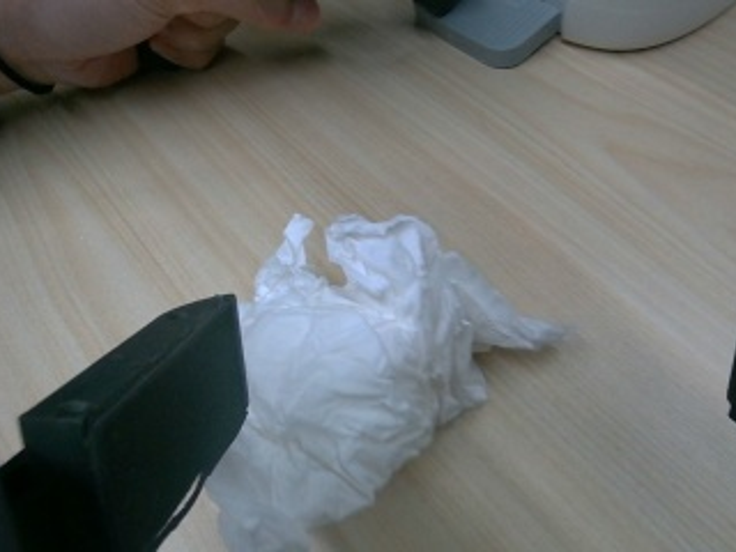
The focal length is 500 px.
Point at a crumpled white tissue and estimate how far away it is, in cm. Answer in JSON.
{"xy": [357, 369], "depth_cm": 13.2}
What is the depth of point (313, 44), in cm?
24.3
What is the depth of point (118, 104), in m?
0.23
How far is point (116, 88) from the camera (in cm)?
23.2
